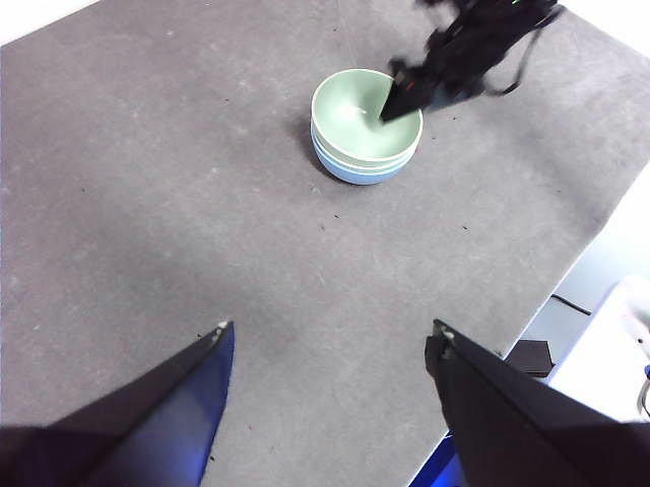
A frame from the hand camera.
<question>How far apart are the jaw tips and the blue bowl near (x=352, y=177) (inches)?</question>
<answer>My estimate: 17.7 in.</answer>
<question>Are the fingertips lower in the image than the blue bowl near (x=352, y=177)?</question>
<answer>Yes.</answer>
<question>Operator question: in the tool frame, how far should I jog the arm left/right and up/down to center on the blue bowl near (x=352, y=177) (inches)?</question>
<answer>Go 1.0 in right and 1.9 in down.</answer>
